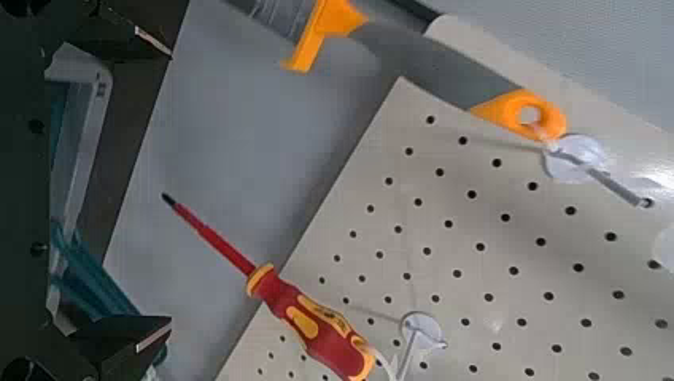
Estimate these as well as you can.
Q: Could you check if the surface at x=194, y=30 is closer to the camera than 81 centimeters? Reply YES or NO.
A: YES
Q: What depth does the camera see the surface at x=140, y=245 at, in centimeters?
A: 47.1
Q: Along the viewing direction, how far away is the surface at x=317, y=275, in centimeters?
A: 32.6
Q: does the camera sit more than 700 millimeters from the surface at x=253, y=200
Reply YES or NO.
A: NO
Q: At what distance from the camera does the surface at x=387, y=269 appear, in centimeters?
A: 29.5
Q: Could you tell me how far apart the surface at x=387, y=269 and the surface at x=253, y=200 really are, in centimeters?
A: 16.7
